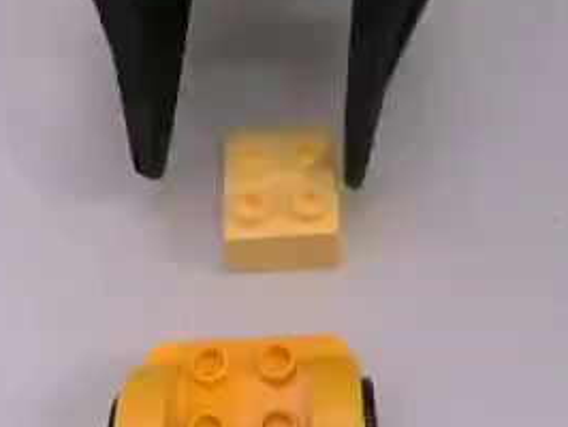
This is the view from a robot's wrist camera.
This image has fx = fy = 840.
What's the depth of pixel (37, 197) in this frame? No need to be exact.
26cm
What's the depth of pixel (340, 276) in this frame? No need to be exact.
24cm
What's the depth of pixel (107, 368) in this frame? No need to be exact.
23cm
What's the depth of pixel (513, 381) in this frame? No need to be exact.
22cm
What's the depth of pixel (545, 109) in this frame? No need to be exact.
27cm
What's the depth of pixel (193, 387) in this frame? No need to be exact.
20cm
